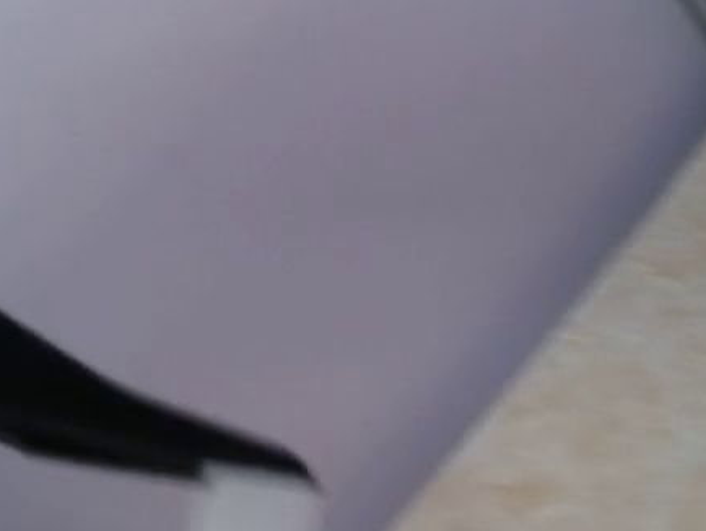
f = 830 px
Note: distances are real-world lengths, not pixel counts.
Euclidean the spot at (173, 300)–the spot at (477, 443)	25.4cm
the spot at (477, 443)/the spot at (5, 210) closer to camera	the spot at (5, 210)
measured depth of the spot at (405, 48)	60.8cm
